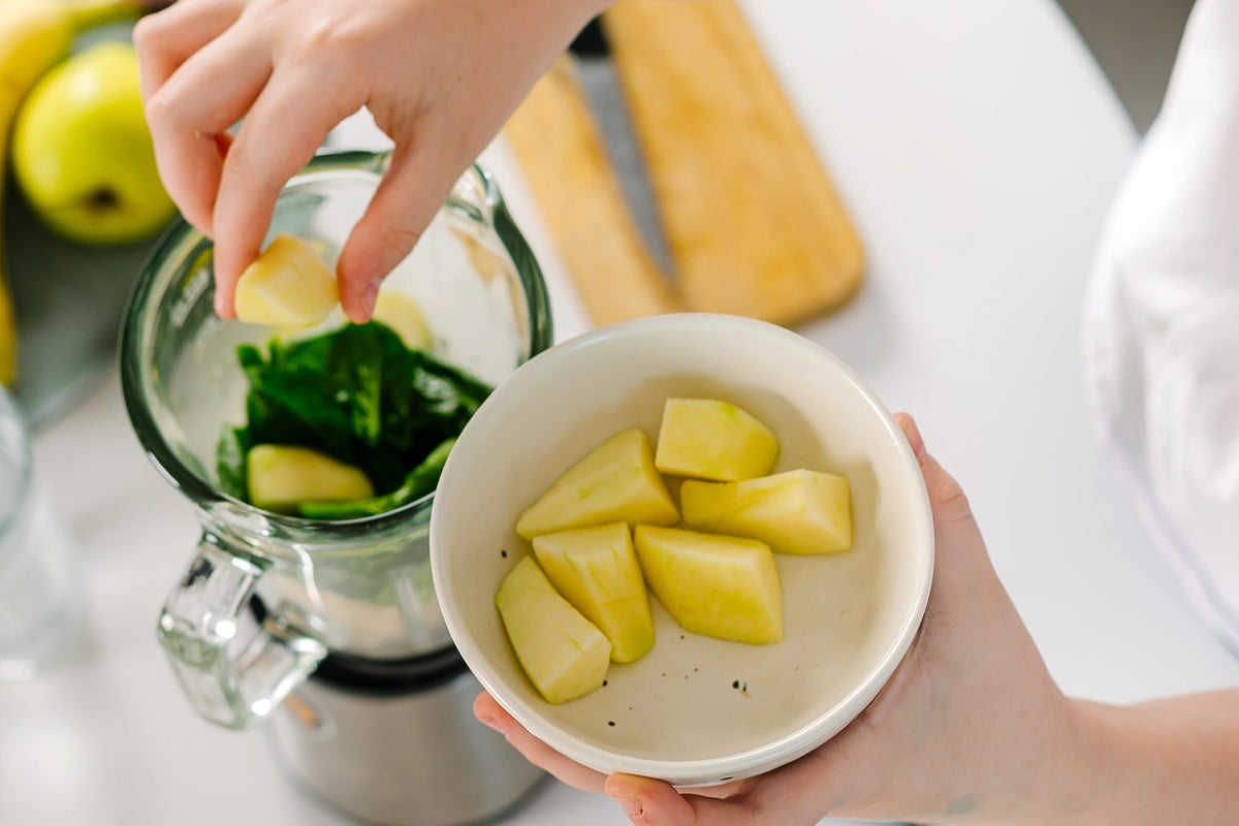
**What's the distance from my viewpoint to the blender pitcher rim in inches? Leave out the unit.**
18.2

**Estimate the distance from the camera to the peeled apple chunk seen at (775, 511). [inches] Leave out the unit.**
14.7

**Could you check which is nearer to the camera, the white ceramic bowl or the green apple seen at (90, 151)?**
white ceramic bowl

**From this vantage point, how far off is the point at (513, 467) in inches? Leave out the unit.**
15.5

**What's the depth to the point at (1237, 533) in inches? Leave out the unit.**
20.5

